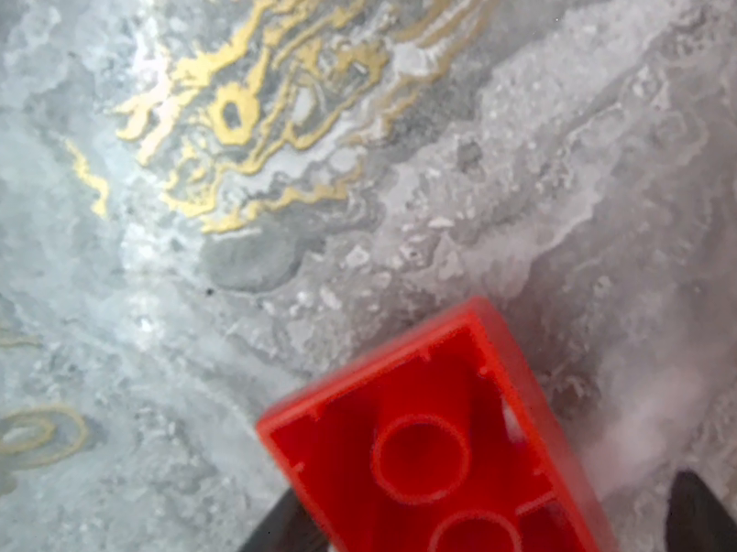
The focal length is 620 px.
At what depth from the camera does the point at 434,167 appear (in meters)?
0.095

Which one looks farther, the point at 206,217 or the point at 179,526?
the point at 179,526

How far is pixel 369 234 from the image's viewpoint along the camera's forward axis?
10.1 centimetres

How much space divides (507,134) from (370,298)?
0.111ft

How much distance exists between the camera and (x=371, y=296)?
4.13 inches

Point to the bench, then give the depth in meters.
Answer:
(465, 4), 0.085 meters

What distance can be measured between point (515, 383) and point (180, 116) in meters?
0.061

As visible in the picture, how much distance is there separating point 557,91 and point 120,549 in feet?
0.354

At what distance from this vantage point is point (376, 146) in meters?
0.095

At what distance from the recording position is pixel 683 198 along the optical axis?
91 mm

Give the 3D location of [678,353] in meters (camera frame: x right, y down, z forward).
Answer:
(0.053, 0.013, 0.102)

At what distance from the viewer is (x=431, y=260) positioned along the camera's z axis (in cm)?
10.1

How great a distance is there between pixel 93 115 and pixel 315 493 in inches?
2.38

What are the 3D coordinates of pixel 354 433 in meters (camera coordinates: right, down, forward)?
(-0.001, 0.020, 0.093)

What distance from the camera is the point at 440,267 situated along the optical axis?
0.101 m

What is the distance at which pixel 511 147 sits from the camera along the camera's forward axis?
3.62 inches

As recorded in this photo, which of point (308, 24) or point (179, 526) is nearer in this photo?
point (308, 24)
